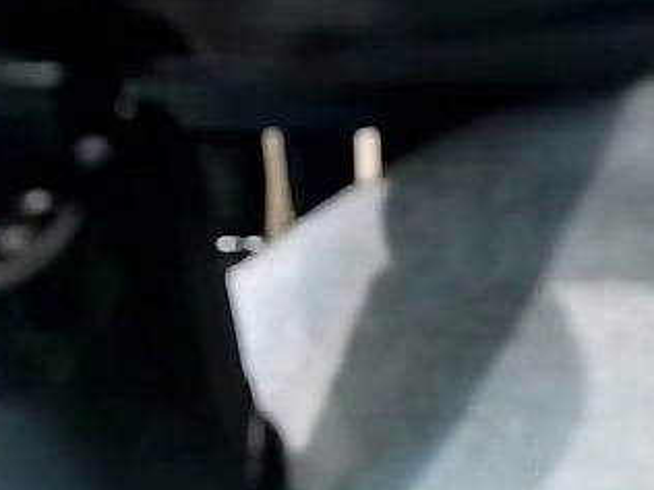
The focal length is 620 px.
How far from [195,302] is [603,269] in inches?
2.73

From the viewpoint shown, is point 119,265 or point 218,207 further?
point 218,207

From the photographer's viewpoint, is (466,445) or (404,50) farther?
(466,445)

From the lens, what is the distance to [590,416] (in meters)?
0.10

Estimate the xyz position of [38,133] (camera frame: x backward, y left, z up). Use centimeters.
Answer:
(-6.6, 2.8, 1.1)

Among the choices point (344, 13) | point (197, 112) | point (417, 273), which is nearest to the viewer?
point (344, 13)

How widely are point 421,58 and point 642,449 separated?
7.1cm

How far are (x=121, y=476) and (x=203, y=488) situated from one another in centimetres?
1.4

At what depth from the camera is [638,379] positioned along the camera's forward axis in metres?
0.10

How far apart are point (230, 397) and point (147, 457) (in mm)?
13

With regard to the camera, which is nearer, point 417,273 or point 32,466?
point 32,466

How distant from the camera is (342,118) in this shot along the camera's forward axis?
0.10m

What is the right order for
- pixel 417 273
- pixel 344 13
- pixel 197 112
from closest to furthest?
1. pixel 344 13
2. pixel 197 112
3. pixel 417 273

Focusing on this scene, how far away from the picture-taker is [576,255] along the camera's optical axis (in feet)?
0.34

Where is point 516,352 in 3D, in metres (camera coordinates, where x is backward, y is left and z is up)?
(-0.104, -0.033, -0.019)

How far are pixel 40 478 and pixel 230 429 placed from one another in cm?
2.4

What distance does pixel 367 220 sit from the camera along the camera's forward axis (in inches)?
4.36

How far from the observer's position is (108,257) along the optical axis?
0.216 feet

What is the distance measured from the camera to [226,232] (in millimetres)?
131

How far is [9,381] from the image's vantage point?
0.07 meters

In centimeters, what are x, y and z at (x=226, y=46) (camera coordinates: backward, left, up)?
(-6.6, 1.0, 2.0)

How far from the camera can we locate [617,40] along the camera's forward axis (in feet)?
0.23
